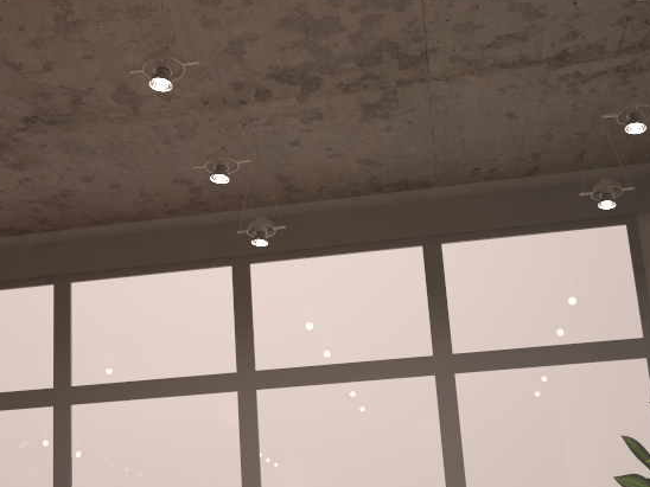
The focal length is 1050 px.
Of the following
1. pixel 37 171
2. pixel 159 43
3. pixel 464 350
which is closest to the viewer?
pixel 159 43

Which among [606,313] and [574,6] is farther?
[606,313]

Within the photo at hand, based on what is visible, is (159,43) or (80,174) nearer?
(159,43)

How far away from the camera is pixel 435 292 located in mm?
5449

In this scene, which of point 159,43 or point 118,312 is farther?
point 118,312

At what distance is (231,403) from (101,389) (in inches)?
28.5

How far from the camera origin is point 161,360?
553 cm

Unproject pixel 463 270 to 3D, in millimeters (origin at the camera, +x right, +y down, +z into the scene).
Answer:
(708, 143, 5473)

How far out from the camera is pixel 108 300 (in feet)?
18.6

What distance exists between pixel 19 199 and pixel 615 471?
3.26 meters

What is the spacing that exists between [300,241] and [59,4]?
2.26 metres

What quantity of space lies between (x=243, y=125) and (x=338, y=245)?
1.13 meters

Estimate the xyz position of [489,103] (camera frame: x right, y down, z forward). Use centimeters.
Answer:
(72, -61, 470)

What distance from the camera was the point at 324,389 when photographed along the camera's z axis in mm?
5378

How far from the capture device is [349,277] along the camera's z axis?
5543mm

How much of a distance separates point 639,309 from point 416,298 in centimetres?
109

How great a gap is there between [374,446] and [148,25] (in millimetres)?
2478

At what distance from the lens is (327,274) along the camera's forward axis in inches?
219

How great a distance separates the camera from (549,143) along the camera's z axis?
519cm

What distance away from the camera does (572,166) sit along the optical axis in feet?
18.0

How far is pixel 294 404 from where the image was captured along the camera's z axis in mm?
5372

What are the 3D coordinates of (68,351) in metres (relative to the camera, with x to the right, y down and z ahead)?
(-1.40, 0.59, 5.61)

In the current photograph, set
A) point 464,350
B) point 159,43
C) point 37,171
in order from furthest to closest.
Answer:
point 464,350 > point 37,171 > point 159,43
